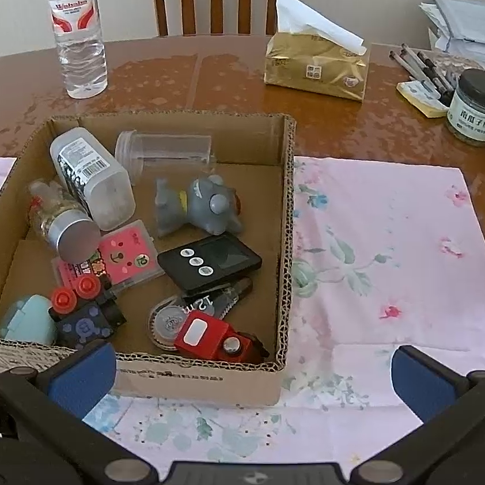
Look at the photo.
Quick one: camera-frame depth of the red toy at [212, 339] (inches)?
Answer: 10.2 in from the camera.
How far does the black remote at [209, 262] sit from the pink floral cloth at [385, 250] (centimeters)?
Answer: Close to 16.5 cm.
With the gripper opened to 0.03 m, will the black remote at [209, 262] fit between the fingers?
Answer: Nope
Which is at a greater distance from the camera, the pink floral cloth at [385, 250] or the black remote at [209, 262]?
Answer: The pink floral cloth is further.
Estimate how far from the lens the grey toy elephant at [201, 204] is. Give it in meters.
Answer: Roughly 0.343 m from the viewpoint.
